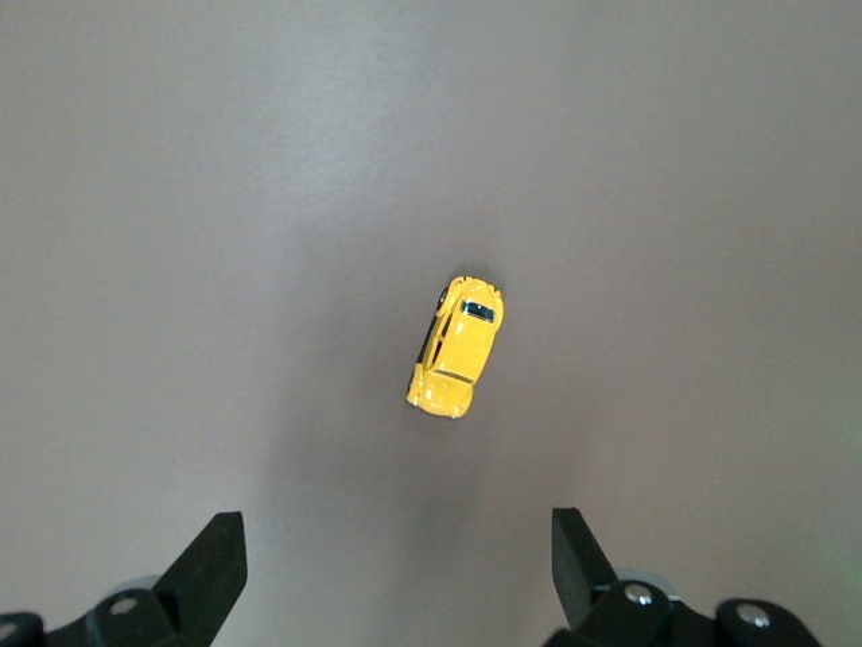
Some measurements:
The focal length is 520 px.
* **physical length of the car:** 107 mm
* **the car camera range:** 374 mm
* **width across the car:** 48 mm
